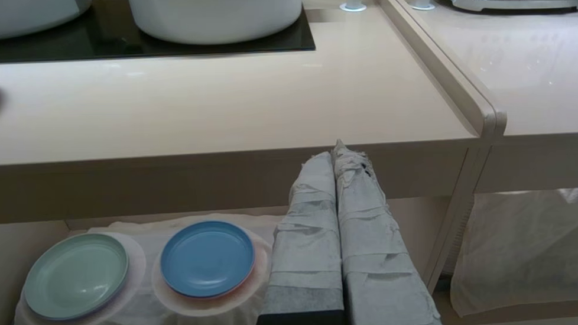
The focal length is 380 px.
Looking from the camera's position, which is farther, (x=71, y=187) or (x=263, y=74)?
(x=263, y=74)

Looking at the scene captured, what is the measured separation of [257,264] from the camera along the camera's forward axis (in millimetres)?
788

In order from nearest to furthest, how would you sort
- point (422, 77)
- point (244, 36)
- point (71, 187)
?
point (71, 187) → point (422, 77) → point (244, 36)

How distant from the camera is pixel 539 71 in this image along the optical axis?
1.870 feet

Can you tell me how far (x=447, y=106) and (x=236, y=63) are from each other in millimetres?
319

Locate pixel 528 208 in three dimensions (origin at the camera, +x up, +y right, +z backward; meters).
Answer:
(-0.084, 0.441, -0.677)

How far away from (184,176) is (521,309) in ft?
2.49

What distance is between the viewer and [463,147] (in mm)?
441

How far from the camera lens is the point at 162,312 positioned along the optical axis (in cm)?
72.1

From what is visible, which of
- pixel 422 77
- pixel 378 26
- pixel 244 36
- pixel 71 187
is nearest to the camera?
pixel 71 187

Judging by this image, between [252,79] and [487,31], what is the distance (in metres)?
0.46

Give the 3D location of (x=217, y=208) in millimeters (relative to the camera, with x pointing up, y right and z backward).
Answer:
(-59, -91, -481)

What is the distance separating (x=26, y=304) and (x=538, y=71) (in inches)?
39.14

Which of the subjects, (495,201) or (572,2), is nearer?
(495,201)

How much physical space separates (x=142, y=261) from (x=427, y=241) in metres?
0.58

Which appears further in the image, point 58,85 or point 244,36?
point 244,36

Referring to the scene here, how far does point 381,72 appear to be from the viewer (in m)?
0.57

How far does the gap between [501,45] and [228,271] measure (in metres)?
0.67

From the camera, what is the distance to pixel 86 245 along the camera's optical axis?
823 mm

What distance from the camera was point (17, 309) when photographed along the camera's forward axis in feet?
2.41

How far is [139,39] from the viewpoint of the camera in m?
0.69

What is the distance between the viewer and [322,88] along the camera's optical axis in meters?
0.53

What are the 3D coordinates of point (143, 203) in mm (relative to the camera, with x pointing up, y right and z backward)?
(-51, -178, -467)
